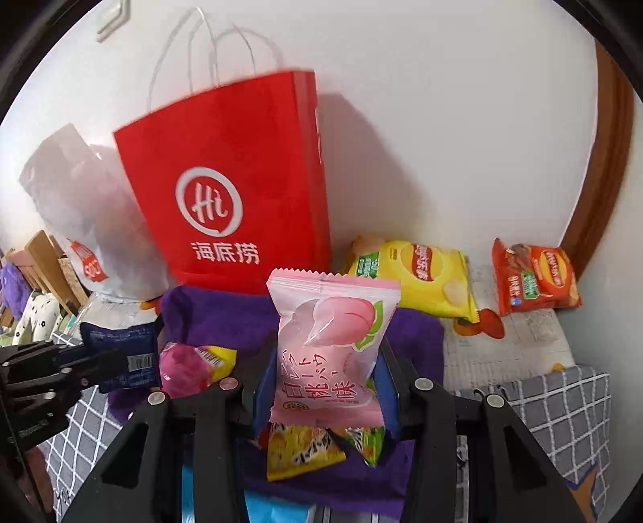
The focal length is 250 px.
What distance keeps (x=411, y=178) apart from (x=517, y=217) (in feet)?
0.66

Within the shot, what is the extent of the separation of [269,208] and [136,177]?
0.17 metres

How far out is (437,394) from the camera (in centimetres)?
6.9

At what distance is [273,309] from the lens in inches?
11.35

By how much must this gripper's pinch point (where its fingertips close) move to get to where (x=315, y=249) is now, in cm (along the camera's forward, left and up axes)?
(12.8, 1.2, 6.1)

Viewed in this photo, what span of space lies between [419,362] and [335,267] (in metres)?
0.19

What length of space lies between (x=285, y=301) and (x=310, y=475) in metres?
0.18

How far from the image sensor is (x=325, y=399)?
3.77 inches

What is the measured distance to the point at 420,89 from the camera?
0.22m

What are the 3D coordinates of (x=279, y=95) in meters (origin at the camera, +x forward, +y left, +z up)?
(0.150, 0.036, 0.134)

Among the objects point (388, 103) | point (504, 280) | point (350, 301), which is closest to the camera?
point (350, 301)

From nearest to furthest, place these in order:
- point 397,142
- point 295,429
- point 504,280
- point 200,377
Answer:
1. point 295,429
2. point 200,377
3. point 397,142
4. point 504,280

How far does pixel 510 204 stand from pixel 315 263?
1.030ft

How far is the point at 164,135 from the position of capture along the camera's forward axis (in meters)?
0.18

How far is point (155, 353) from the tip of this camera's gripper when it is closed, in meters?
0.13

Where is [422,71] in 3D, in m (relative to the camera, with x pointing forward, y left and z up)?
(0.202, -0.114, 0.237)

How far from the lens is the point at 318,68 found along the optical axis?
0.22m

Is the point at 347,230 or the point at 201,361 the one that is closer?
the point at 201,361

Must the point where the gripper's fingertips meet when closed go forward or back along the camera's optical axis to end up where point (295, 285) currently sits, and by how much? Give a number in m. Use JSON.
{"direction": "back", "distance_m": 0.036}

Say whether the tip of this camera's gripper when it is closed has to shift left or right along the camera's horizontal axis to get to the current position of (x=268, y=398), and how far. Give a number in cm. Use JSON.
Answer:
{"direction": "left", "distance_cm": 2.3}

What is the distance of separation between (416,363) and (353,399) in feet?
0.52

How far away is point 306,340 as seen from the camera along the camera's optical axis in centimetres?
9.2

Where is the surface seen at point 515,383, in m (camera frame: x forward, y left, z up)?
(0.200, -0.216, -0.125)

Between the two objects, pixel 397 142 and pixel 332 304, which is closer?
pixel 332 304

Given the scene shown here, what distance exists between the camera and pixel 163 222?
0.26 meters

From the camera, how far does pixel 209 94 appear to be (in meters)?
0.15
